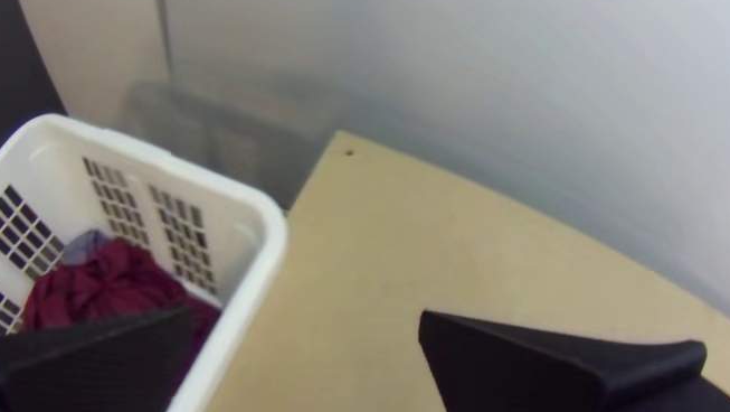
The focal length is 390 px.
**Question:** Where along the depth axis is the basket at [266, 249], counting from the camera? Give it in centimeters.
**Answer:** Estimated at 32.0 cm.

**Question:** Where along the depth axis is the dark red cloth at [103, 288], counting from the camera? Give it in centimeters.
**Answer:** Estimated at 43.3 cm.

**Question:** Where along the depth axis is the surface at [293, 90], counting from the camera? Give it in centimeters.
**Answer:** Estimated at 57.3 cm.

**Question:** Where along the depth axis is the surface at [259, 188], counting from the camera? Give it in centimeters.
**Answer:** Estimated at 81.3 cm.

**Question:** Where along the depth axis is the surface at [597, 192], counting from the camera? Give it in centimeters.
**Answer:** Estimated at 49.9 cm.

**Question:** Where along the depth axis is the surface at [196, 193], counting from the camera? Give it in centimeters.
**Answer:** Estimated at 35.8 cm.

